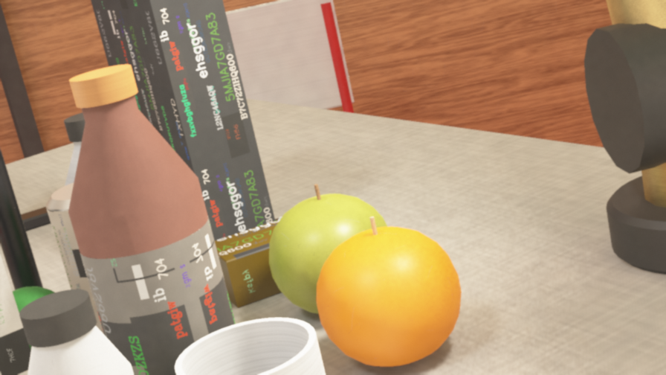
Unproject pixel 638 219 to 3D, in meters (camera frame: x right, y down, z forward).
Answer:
(0.187, 0.020, 0.660)

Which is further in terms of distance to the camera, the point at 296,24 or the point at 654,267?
the point at 296,24

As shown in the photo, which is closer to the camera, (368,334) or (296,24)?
(368,334)

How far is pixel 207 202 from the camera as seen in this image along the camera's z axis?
832 millimetres

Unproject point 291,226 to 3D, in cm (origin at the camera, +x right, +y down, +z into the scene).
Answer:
(-2.6, 2.5, 68.3)

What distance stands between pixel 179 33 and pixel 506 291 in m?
0.309

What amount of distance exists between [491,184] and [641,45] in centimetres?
29.0

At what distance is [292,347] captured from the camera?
520mm

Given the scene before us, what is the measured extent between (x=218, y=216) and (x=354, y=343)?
0.899 ft

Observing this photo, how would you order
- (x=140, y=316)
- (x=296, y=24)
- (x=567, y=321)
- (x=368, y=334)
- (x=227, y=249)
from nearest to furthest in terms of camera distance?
(x=140, y=316), (x=368, y=334), (x=567, y=321), (x=227, y=249), (x=296, y=24)

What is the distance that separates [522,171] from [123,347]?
478 millimetres

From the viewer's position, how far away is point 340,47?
286.2 cm

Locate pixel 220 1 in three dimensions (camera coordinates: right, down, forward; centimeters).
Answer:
(-8.5, -14.0, 81.3)

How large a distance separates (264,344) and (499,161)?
18.84 inches

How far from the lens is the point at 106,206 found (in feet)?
1.662

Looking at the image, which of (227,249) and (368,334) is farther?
(227,249)

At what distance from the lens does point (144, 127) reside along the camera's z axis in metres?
0.520

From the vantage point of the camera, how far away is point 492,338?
62.5 cm

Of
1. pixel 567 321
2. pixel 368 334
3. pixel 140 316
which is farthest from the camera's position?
pixel 567 321

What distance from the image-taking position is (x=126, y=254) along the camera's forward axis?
1.674ft

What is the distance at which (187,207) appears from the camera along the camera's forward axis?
0.520 metres

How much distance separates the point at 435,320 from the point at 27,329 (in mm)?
227

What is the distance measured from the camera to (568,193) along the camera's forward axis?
2.756ft
